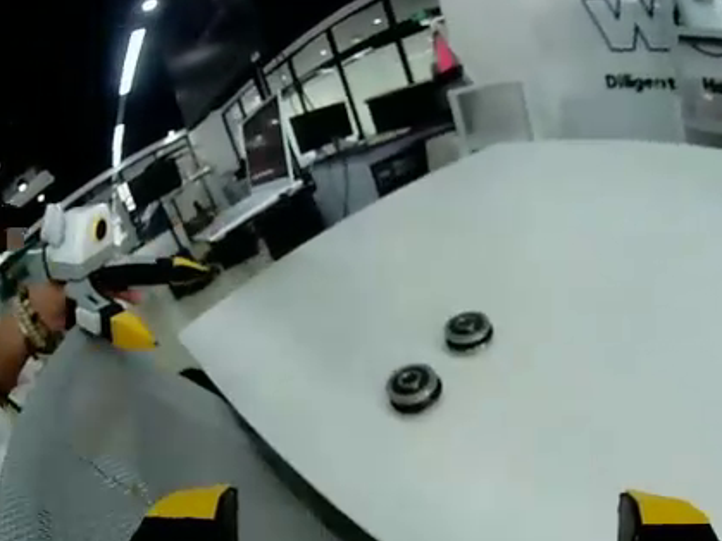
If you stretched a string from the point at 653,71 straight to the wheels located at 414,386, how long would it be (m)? about 2.67 m
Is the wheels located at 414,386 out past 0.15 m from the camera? yes
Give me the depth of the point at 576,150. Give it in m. about 0.86 m
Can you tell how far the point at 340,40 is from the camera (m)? about 3.63 m
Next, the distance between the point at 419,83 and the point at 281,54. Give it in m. about 2.28 m
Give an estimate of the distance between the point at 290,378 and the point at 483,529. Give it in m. about 0.25 m
